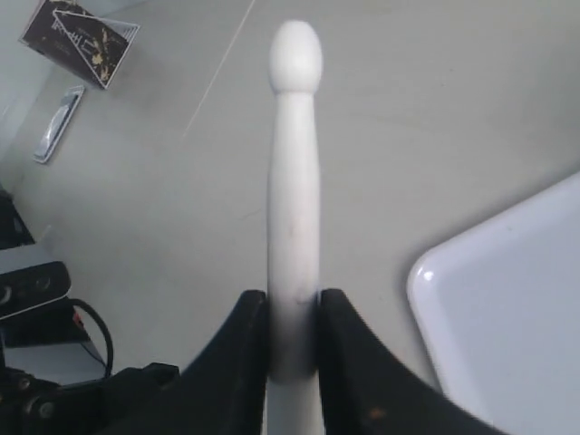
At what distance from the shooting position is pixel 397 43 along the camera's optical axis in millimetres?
483

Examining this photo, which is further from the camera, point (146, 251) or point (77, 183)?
point (77, 183)

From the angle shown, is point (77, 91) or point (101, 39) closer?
point (101, 39)

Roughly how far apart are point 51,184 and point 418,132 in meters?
0.987

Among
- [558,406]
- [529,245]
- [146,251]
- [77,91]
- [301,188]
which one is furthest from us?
[77,91]

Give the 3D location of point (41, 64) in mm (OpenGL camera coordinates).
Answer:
(-909, 495, -1655)

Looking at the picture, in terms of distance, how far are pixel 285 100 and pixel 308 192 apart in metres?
0.024

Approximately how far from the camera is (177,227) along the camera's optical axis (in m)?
0.628

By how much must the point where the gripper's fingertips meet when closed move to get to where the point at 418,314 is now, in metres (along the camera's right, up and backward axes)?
(0.092, -0.050, -0.206)

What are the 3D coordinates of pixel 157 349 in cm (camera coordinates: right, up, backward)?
(-15.9, -18.1, -54.2)

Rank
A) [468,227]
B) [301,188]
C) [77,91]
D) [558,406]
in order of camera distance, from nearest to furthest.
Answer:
1. [301,188]
2. [558,406]
3. [468,227]
4. [77,91]

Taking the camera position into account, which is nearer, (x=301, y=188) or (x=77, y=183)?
(x=301, y=188)

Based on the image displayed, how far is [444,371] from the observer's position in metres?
0.298

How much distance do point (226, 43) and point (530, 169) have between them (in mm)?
573

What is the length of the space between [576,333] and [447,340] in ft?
0.253

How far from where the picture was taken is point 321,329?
10.2 cm

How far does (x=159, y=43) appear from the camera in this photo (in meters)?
1.000

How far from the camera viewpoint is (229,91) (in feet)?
2.257

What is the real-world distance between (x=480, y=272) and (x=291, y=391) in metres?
0.250

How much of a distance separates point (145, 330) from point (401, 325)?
0.363m

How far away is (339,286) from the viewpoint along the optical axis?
397 mm

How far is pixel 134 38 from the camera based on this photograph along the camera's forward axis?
1139 millimetres

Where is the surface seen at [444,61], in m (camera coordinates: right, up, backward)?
(0.148, 0.132, -0.428)

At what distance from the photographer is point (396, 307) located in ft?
1.154

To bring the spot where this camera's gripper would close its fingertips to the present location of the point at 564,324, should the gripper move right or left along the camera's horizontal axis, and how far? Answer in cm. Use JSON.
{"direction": "right", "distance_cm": 16.6}

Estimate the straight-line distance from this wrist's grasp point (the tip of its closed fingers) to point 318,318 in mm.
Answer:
15

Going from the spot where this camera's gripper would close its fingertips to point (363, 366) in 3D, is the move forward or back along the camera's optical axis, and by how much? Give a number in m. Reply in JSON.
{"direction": "back", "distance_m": 0.040}
